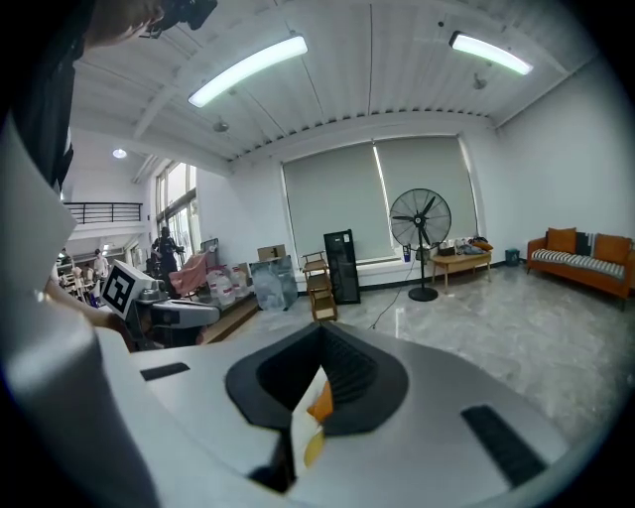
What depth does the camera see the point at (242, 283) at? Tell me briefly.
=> The camera is separated from the point at (242, 283) by 103.7 inches.
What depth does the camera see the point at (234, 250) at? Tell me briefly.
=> The camera is separated from the point at (234, 250) by 118.0 inches.
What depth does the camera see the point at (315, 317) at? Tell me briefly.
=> The camera is separated from the point at (315, 317) by 67.8 inches.
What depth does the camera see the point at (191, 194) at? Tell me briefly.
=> The camera is separated from the point at (191, 194) by 142.4 inches.
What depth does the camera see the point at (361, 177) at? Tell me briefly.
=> The camera is separated from the point at (361, 177) by 95.7 inches.
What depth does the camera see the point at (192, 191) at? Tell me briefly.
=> The camera is separated from the point at (192, 191) by 141.0 inches.
